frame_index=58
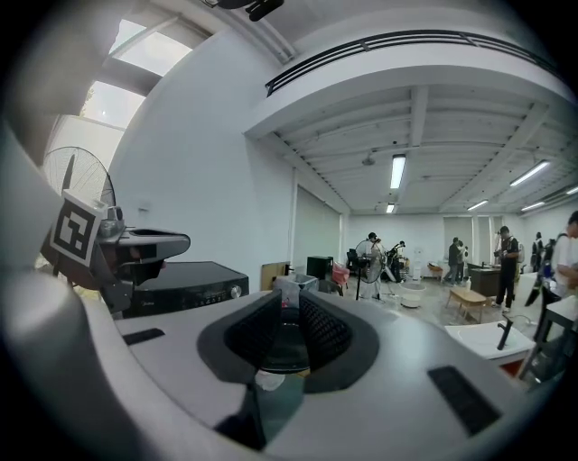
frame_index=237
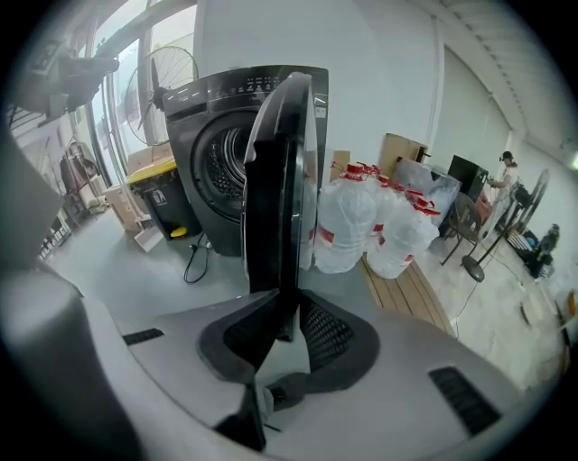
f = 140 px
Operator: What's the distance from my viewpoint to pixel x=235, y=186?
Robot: 2.0 ft
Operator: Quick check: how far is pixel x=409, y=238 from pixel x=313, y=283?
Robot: 1.8 ft
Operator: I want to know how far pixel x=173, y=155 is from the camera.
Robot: 1.4 ft
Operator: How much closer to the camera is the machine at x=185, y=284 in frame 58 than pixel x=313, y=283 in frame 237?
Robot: 0.7 ft
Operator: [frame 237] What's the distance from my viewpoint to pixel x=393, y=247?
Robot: 2.2 ft
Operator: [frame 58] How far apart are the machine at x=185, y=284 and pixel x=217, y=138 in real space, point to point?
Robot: 5.2 ft
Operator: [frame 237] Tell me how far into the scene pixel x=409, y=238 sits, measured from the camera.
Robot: 1.9 ft
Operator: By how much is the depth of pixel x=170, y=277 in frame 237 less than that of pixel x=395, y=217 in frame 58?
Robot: 14.1 ft
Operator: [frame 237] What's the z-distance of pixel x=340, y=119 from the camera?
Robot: 3.3 ft
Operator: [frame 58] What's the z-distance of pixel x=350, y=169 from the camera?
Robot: 9.2 ft
